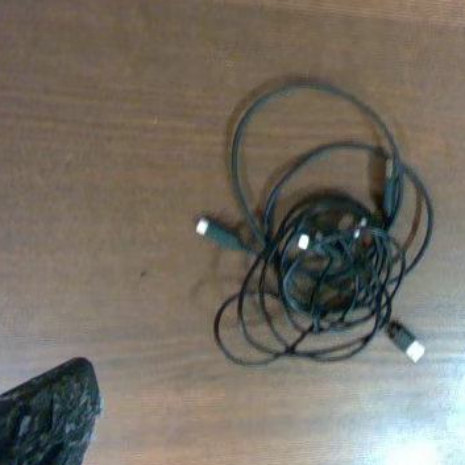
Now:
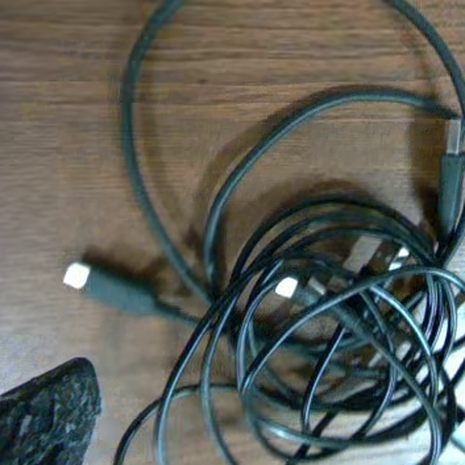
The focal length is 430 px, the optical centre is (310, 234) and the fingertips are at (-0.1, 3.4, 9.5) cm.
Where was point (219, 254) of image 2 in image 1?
[271, 221]
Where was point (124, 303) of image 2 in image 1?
[223, 243]
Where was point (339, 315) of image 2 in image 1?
[330, 250]
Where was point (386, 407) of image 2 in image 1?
[353, 308]
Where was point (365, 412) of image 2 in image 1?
[342, 310]
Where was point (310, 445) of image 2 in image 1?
[314, 325]
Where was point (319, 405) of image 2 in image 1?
[320, 305]
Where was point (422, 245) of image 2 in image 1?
[375, 223]
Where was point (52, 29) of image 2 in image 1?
[202, 112]
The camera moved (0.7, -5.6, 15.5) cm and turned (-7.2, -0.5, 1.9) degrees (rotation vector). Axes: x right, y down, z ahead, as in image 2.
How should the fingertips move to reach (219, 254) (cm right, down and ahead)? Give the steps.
Match in image 1: (271, 221)
Lens distortion: small
Without the rotation = (271, 221) rotated by (7.2, 0.5, -1.9) degrees = (273, 168)
Shift in y = 168 - 254 = -86 px
Pixels from centre = 168 - 234 = -66 px
Depth = (focal length * move down - pixels from centre * move ahead) / shift = (430 * (-5.6) - (-66) * 15.5) / (-86) = (-2408 - (-1023)) / (-86) = -1385 / (-86) = 16.1 cm
Right of the camera = (x - centre x) * depth / focal length = (219 - 310) * 16.1 / 430 = -3.4 cm
Down from the camera = (y - centre y) * depth / focal length = (254 - 234) * 16.1 / 430 = 0.7 cm
From the fingertips = (right, down, depth) - fingertips = (-3.4, 0.7, 16.1) - (-0.1, 3.4, 9.5) = (-3.3, -2.7, 6.6) cm
Would closing now pinch that exact spot? no
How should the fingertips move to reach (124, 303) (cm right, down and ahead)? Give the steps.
Match in image 1: (223, 243)
Lens distortion: small
Without the rotation = (223, 243) rotated by (7.2, 0.5, -1.9) degrees = (226, 192)
Shift in y = 192 - 303 = -111 px
Pixels from centre = 192 - 234 = -42 px
Depth = (focal length * move down - pixels from centre * move ahead) / shift = (430 * (-5.6) - (-42) * 15.5) / (-111) = (-2408 - (-651)) / (-111) = -1757 / (-111) = 15.8 cm
Right of the camera = (x - centre x) * depth / focal length = (124 - 310) * 15.8 / 430 = -6.8 cm
Down from the camera = (y - centre y) * depth / focal length = (303 - 234) * 15.8 / 430 = 2.5 cm
From the fingertips = (right, down, depth) - fingertips = (-6.8, 2.5, 15.8) - (-0.1, 3.4, 9.5) = (-6.7, -0.9, 6.3) cm
Would closing now pinch that exact spot? no
